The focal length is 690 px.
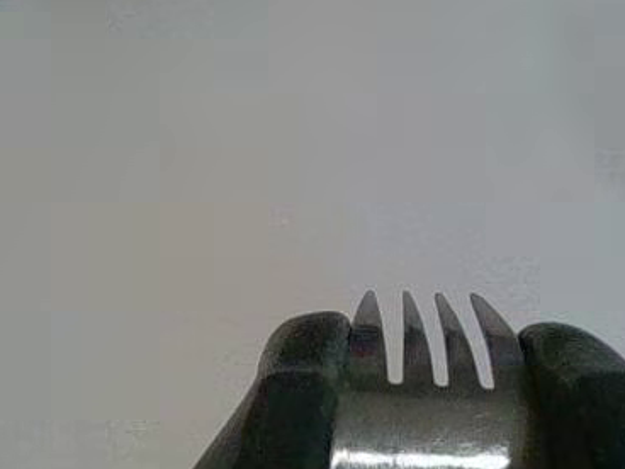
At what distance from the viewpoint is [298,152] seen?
0.284 metres

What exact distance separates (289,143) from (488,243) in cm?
10.0

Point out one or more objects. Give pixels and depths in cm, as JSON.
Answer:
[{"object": "metal fork", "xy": [432, 452], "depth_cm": 7.6}]

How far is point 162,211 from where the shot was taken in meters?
0.270

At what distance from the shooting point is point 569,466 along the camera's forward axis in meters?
0.069

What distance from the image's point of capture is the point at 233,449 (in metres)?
0.070

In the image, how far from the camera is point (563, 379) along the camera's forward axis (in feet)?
0.250

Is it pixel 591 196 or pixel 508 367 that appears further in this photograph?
pixel 591 196

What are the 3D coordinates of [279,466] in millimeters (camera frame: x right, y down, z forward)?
(-3, 22, 65)

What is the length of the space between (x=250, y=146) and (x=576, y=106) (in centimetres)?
13.5

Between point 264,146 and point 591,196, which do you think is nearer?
point 591,196

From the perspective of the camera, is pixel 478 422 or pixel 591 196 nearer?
pixel 478 422

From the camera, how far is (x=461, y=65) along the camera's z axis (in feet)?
1.029

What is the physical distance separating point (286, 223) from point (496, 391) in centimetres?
17.4

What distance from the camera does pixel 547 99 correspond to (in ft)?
0.930

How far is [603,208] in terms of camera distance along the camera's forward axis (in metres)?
0.231

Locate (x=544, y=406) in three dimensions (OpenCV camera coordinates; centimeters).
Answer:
(2.8, 2.1, 7.9)
